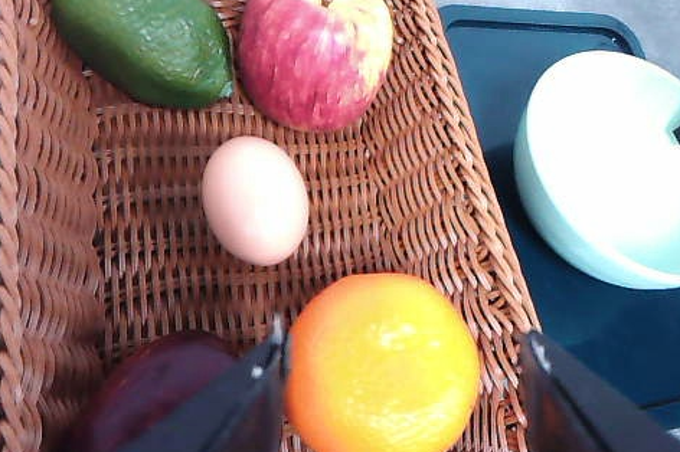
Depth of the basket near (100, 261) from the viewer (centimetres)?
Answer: 27.3
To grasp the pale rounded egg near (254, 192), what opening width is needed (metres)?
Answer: 0.042
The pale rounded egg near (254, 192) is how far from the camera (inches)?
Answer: 10.5
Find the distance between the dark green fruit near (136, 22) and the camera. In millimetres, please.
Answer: 271
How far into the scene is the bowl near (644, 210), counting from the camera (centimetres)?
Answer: 39.3
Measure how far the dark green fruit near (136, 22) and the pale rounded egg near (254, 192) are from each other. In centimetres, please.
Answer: 8.6
